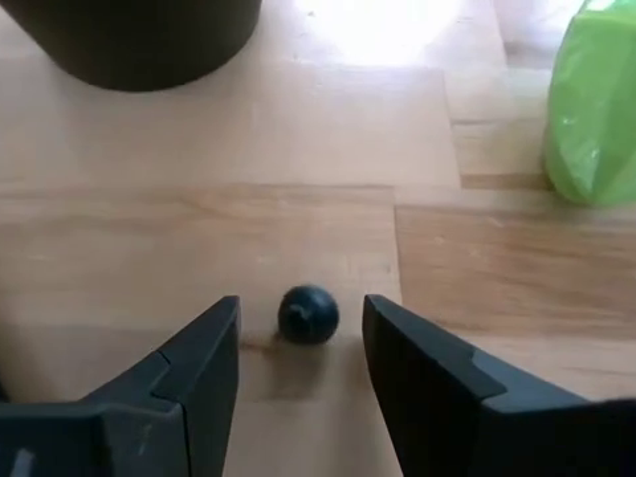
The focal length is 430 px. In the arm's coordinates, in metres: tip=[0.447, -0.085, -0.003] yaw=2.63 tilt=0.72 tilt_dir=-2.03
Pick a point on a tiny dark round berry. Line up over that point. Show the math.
Tiny dark round berry: at (306, 313)
Going straight down, the gripper lands at: (307, 312)
Offset right in the image ≈ 0.000 m
Offset up in the image ≈ -0.001 m
Image right, in the arm's axes = (cos(yaw), sin(yaw)) = (cos(2.63), sin(2.63)) = (-0.872, 0.490)
Image up, in the arm's axes = (-sin(yaw), cos(yaw)) = (-0.490, -0.872)
Move = offset right × image right + offset up × image up = 0.000 × (-0.872, 0.490) + (-0.001) × (-0.490, -0.872) = (0.000, 0.001) m
New position = tip + move = (0.447, -0.085) + (0.000, 0.001) = (0.447, -0.084) m
Distance to move = √(0.000² + 0.001²) = 0.001 m
Lined up to begin with (within 0.02 m)? 0.001 < 0.02, so yes
